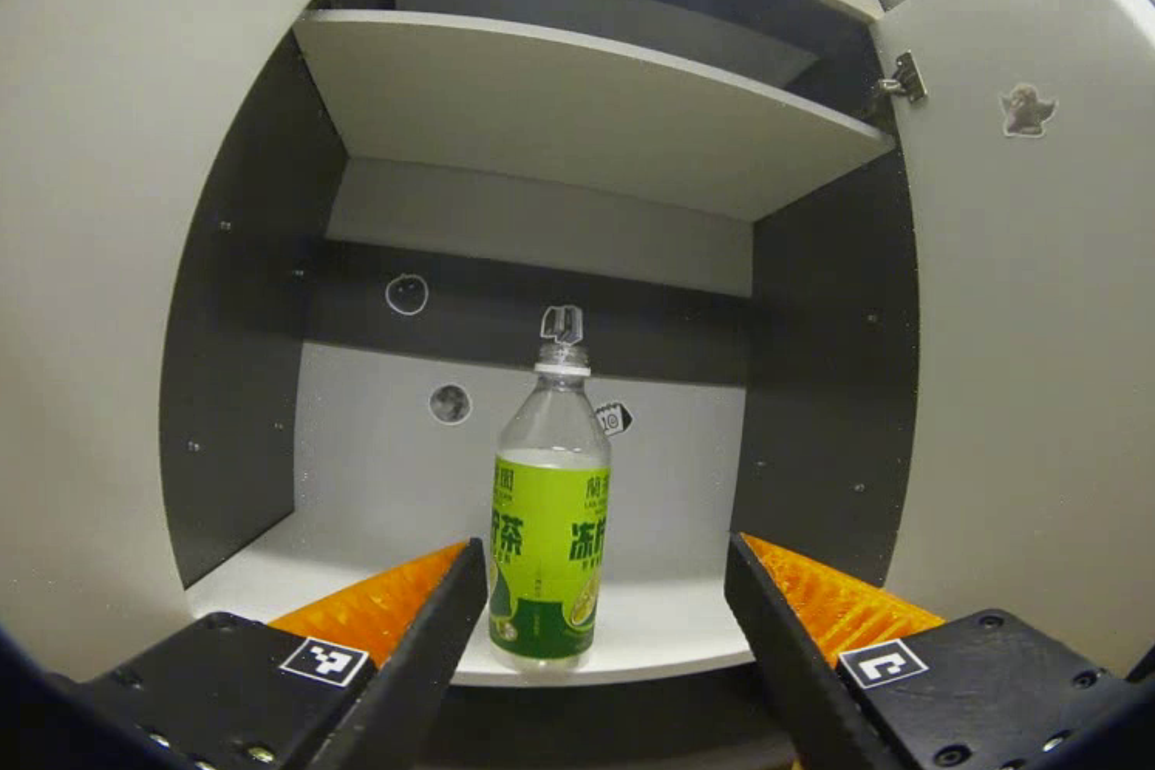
**Any idea how wide the bottle is?
A) 4.3 inches B) 2.2 inches**
B) 2.2 inches

**Depth reading at the bottle?
A) 17.8 inches B) 8.4 inches C) 37.4 inches**
B) 8.4 inches

